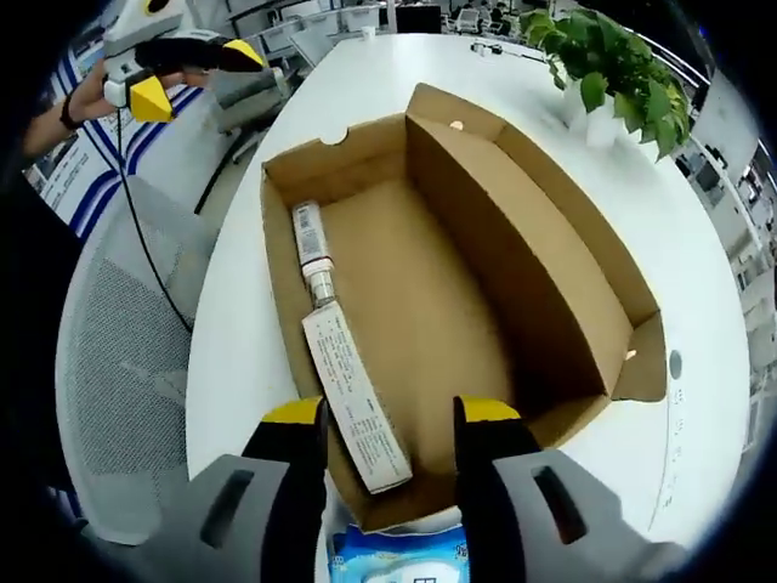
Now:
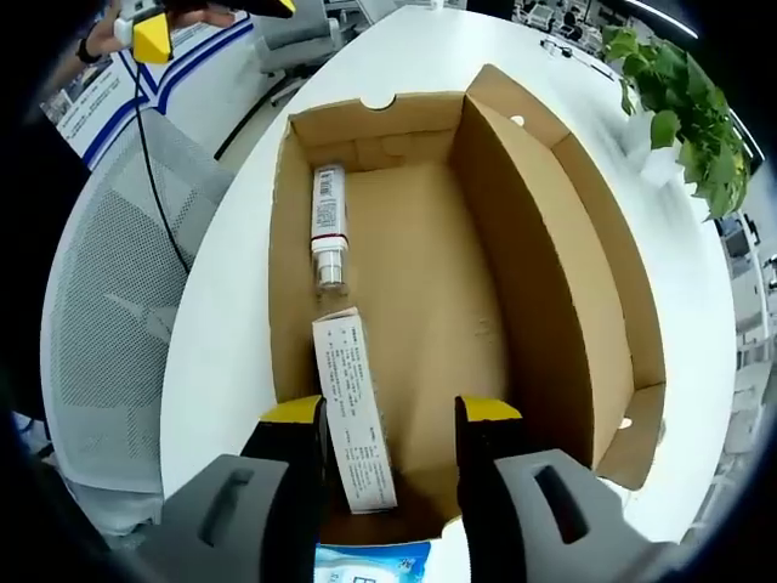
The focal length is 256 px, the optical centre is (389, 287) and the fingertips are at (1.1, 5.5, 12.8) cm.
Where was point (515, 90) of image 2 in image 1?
[448, 99]
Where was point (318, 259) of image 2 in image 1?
[311, 281]
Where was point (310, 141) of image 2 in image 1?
[283, 184]
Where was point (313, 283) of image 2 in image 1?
[311, 302]
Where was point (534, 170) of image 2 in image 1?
[481, 165]
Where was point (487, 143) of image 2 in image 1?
[434, 152]
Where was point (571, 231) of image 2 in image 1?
[527, 209]
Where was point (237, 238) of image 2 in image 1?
[233, 280]
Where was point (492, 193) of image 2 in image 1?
[446, 192]
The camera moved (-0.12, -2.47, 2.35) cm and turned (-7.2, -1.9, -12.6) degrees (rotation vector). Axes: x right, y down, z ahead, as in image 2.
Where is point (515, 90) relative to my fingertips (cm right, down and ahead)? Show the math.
In image 1: (448, 99)
Lens distortion: too large to triangulate
Depth by eye ≈ 16.3 cm
Right of the camera ≈ 11.6 cm
Down from the camera ≈ -18.2 cm
Offset = (right, down, depth) - fingertips = (11.6, -18.2, 16.3) - (1.1, 5.5, 12.8) = (10.5, -23.7, 3.5) cm
If I closed now, would that point be between the fingertips? no
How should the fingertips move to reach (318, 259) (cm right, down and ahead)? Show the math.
In image 1: (311, 281)
Lens distortion: small
With the camera's turn undone = (311, 281) rotated by (7.2, 1.9, 12.6) degrees = (326, 233)
Shift in y = 233 - 259 = -26 px
Pixels from centre = 233 - 287 = -54 px
Depth = (focal length · move down - pixels from centre · move ahead) / shift = (256 · (-2.47) - (-54) · 2.35) / (-26) = (-632.32 - (-126.9)) / (-26) = -505.42 / (-26) = 19.4 cm
Right of the camera ≈ -5.6 cm
Down from the camera ≈ -2.2 cm
Offset = (right, down, depth) - fingertips = (-5.6, -2.2, 19.4) - (1.1, 5.5, 12.8) = (-6.7, -7.7, 6.6) cm
If I closed now, would that point be between the fingertips? no
